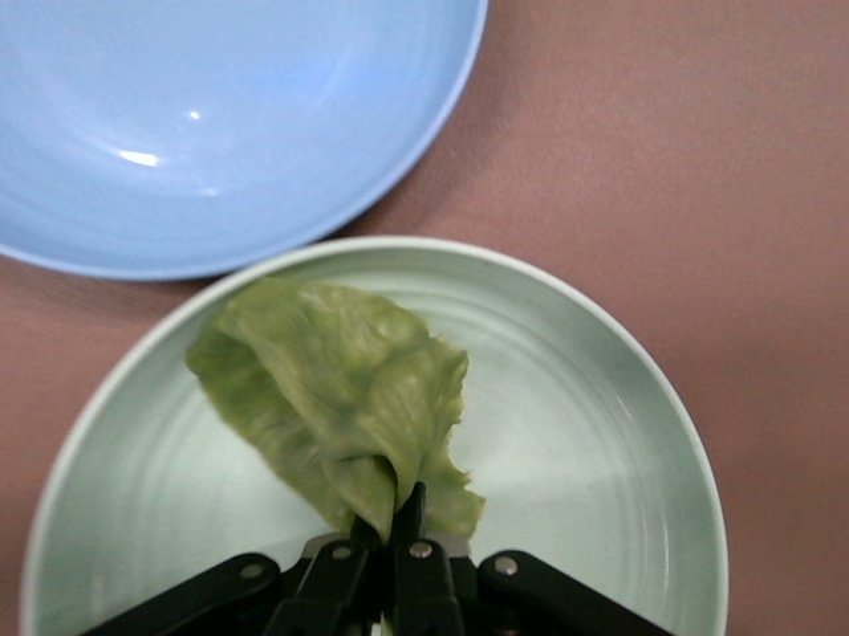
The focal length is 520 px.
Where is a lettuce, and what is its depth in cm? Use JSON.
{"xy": [334, 380], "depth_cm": 14.6}
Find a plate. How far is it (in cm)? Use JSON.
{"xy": [576, 440], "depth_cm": 17.9}
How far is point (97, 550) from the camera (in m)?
0.160
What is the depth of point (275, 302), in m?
0.147
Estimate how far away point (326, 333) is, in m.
0.148
